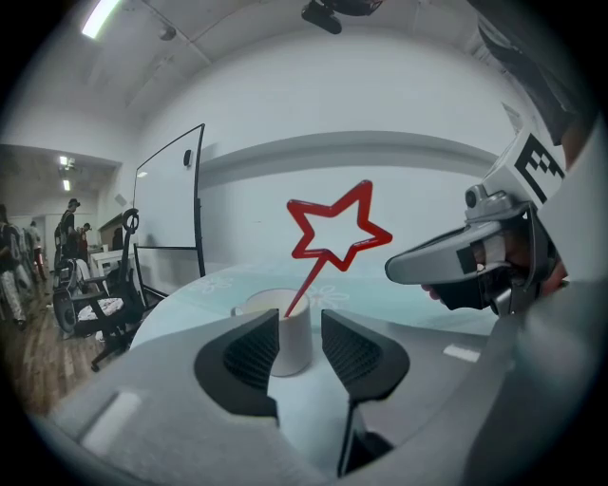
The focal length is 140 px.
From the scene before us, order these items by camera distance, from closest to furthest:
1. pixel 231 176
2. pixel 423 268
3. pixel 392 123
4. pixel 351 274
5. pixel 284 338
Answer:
pixel 423 268 < pixel 284 338 < pixel 351 274 < pixel 392 123 < pixel 231 176

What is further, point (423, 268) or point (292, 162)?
point (292, 162)

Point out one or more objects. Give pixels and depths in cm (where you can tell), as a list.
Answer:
- star (337, 228): 92.4 cm
- cup (284, 327): 13.1 cm
- stand (171, 209)

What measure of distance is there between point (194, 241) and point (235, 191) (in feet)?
1.66

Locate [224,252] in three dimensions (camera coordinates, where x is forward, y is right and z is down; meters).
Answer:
(1.124, -0.678, 0.093)

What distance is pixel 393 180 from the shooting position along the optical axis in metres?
0.82

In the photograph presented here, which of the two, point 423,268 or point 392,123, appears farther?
point 392,123

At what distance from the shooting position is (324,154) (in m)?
0.90

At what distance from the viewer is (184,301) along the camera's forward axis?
316mm

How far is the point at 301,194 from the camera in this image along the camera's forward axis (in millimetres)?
954

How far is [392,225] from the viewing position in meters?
0.85

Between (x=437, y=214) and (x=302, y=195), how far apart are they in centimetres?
95.2

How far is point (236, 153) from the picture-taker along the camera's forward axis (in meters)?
0.88

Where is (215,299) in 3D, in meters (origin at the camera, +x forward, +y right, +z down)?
(0.350, -0.252, 0.165)

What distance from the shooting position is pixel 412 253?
106 mm

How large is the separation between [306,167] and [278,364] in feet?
3.39

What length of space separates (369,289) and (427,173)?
0.97 metres

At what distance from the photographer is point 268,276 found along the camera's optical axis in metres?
0.54
